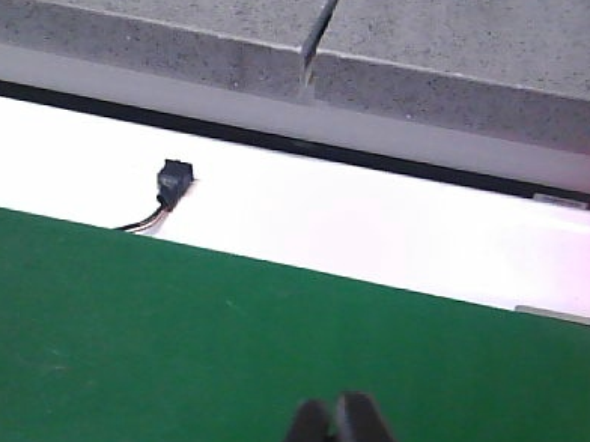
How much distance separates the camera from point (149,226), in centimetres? The depth of point (149,226) is 51.1 cm.
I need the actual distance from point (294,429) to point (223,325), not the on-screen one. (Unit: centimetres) From point (294,429) to point (223,325) it is 26.6 cm.
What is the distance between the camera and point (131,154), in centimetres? The camera sees point (131,154) at a depth of 56.9 cm.
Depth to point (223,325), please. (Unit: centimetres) From the lens, point (223,325) is about 36.2 cm away.
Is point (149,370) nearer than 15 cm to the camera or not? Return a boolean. False
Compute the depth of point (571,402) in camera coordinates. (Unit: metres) Relative to the camera, point (571,402) sits at a depth of 0.332 m.
